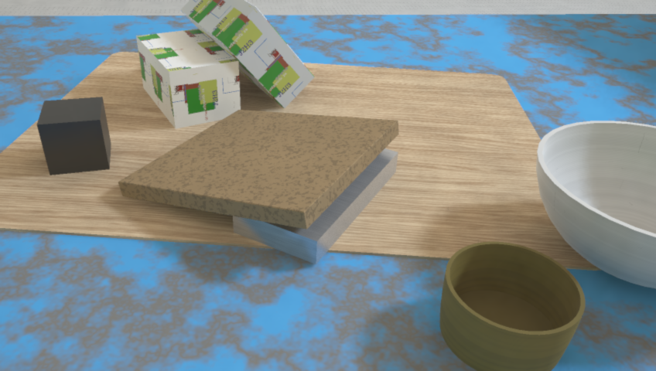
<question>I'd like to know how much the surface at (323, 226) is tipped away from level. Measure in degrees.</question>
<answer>1 degree</answer>
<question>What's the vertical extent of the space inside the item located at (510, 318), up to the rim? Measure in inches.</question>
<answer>1.2 inches</answer>
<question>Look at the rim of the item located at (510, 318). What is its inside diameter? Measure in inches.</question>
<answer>2.4 inches</answer>
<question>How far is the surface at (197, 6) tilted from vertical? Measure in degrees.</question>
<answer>51 degrees</answer>
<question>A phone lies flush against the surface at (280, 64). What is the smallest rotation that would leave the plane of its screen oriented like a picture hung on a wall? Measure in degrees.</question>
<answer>0 degrees</answer>
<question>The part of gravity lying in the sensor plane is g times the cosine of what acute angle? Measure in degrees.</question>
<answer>32 degrees</answer>
